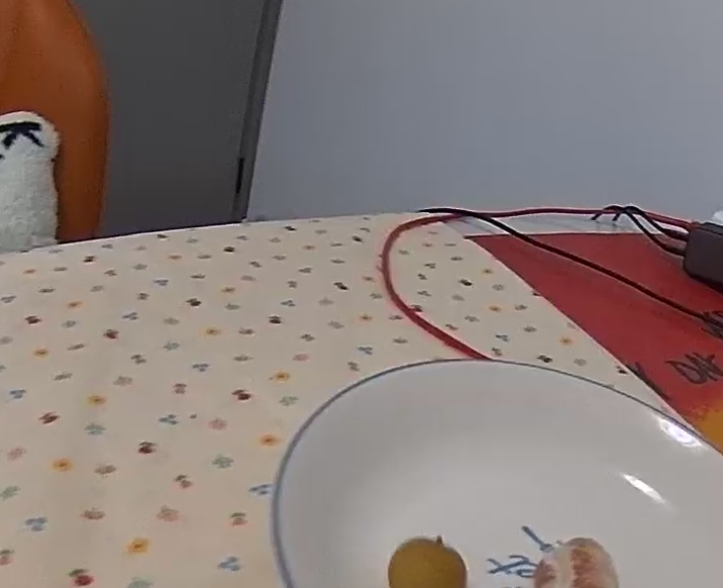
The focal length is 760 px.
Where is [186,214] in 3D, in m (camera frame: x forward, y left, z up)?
(1.990, 0.470, 0.223)

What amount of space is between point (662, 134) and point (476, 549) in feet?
2.71

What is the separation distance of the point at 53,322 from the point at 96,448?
10.3cm

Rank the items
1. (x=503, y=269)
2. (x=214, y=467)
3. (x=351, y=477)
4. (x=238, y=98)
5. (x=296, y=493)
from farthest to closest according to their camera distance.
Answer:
(x=238, y=98) > (x=503, y=269) > (x=214, y=467) > (x=351, y=477) > (x=296, y=493)

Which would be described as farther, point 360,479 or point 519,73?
point 519,73

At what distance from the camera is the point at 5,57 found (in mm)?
728

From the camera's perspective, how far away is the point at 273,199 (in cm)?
192.6

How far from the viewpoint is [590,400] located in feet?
1.05

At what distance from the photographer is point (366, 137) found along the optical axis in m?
1.54

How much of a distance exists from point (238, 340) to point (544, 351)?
0.17 meters

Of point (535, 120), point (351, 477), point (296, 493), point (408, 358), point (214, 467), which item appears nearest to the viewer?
point (296, 493)

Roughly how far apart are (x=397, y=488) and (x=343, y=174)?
138.9 centimetres

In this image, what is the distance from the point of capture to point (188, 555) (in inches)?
9.71

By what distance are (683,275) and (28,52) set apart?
0.68 meters

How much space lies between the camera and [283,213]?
1.89 metres

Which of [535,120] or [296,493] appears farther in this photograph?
[535,120]

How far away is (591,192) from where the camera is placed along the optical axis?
1.06 meters

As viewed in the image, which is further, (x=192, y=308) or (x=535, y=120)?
(x=535, y=120)

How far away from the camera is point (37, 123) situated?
2.369 ft

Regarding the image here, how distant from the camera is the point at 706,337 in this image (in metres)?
0.49

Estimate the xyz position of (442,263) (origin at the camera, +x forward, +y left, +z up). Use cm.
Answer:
(49.9, -5.4, 2.1)

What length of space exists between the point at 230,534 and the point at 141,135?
5.594 feet

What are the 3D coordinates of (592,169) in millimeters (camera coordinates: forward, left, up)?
(1052, -330, 190)
